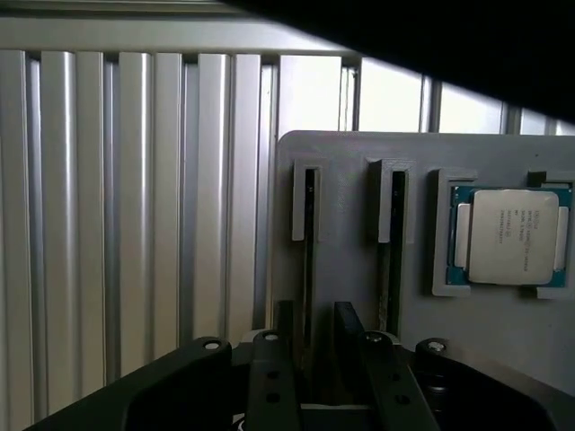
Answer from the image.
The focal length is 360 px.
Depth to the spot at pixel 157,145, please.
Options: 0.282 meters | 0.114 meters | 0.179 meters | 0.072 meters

0.179 meters

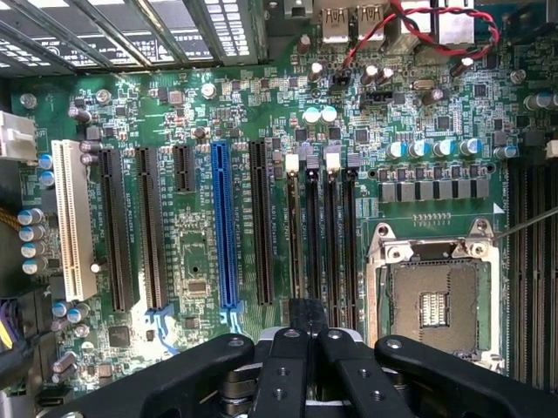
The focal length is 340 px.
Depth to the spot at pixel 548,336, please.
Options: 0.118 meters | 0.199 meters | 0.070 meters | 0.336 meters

0.199 meters

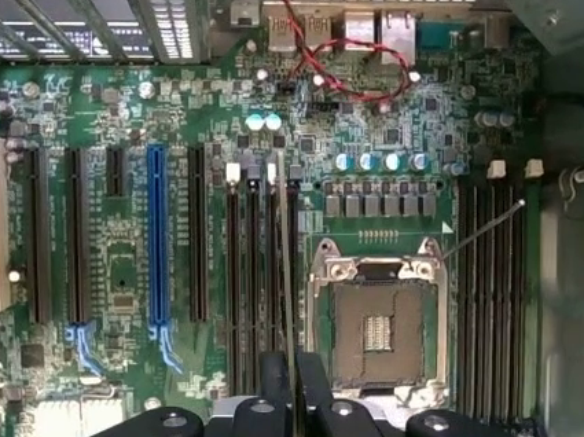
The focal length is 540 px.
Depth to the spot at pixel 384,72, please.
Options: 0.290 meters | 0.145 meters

0.290 meters

